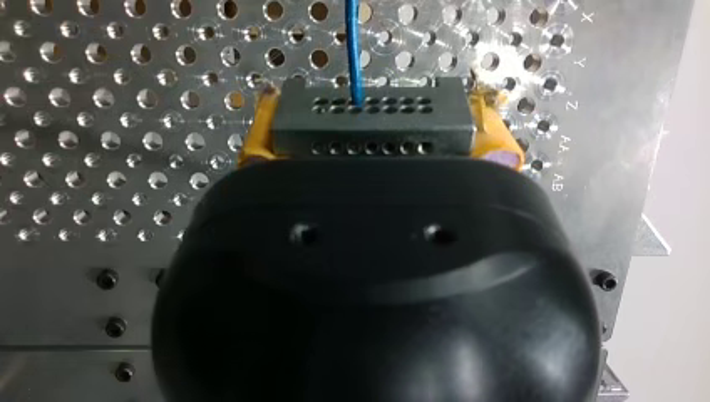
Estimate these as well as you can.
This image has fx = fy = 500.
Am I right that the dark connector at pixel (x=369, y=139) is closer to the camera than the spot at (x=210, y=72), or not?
Yes.
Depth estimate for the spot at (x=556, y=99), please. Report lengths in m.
Around 0.246 meters.
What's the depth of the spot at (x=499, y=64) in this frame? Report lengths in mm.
Around 238 millimeters.
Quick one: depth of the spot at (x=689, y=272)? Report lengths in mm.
Around 313 millimeters.
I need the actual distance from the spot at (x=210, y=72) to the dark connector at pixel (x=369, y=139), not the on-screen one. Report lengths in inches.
Around 5.7 inches.
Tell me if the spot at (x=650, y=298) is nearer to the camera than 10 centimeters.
No.
